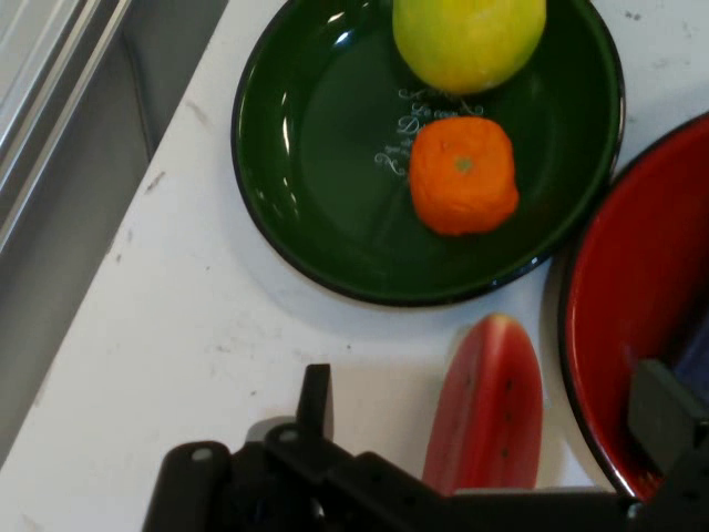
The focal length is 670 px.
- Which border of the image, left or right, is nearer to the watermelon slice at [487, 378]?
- right
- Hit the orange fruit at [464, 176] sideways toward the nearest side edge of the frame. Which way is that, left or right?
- right
